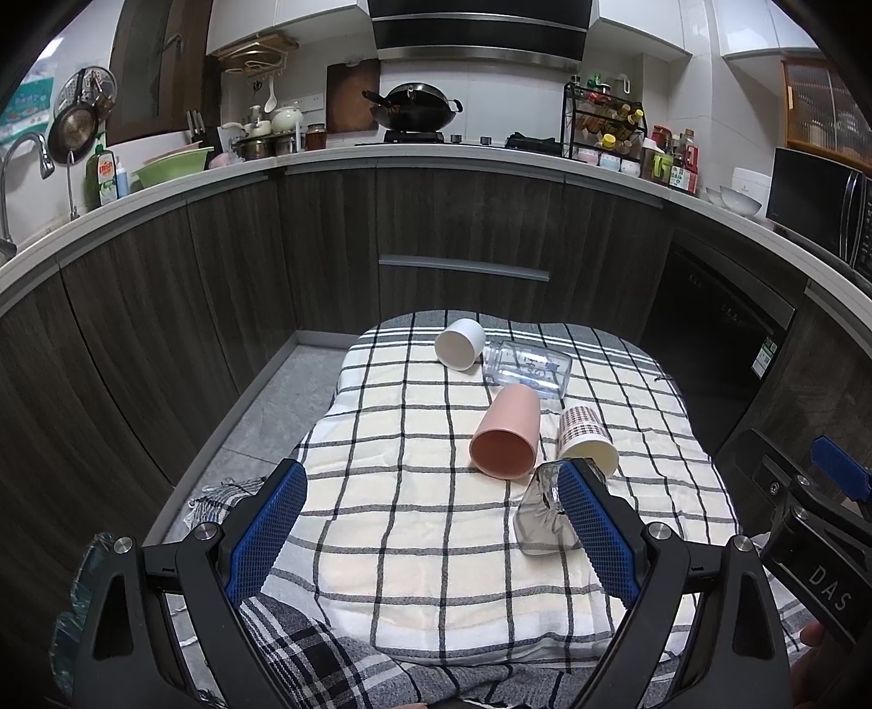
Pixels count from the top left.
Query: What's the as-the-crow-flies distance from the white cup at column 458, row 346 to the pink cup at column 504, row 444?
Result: 18.5 cm
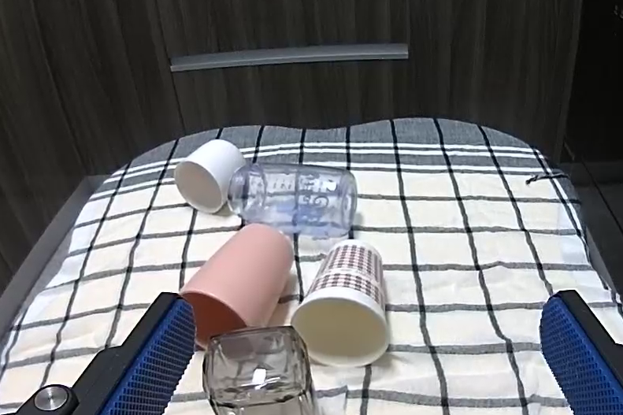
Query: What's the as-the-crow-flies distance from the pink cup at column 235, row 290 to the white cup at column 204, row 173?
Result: 19.2 cm
